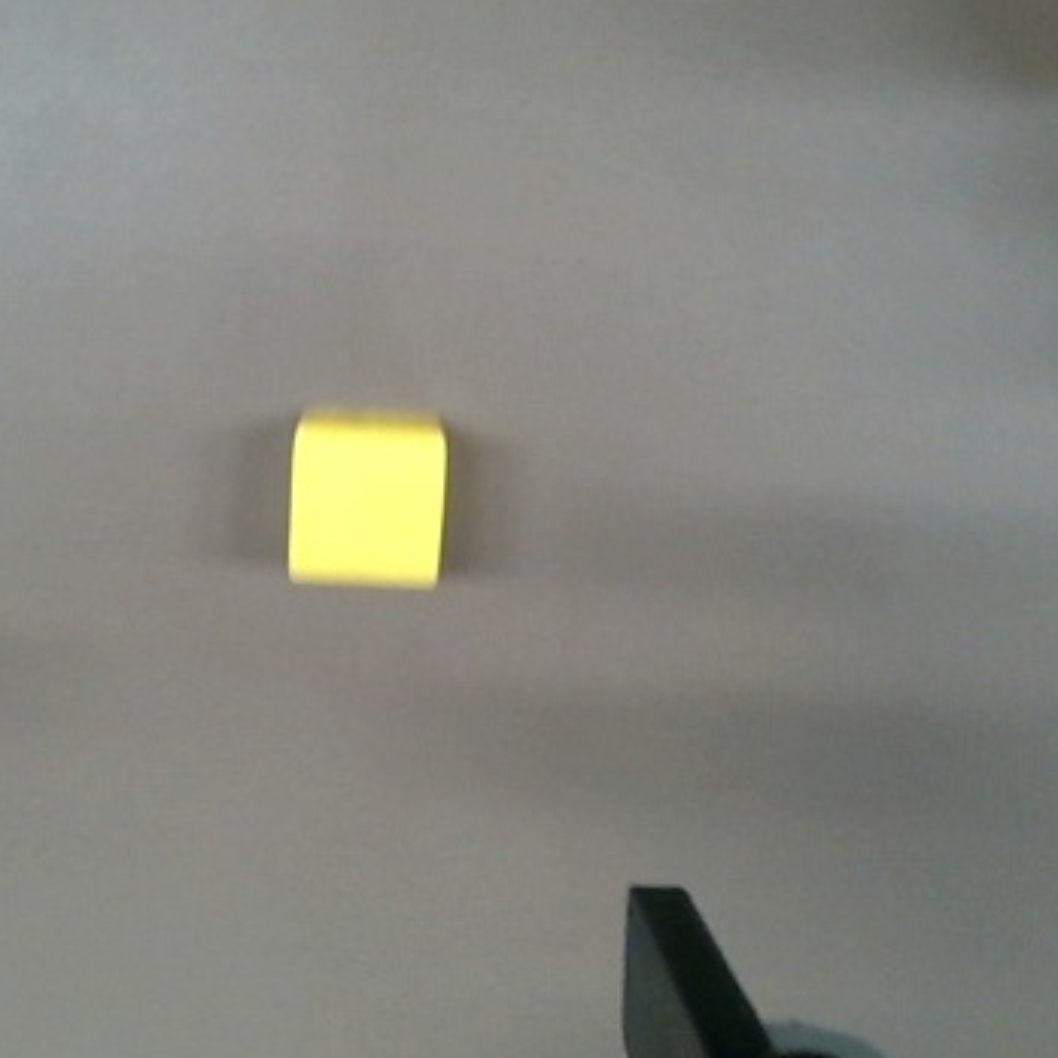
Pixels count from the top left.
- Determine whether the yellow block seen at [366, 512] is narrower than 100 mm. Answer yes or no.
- yes
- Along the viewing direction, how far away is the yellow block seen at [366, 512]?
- That's 38.3 cm.
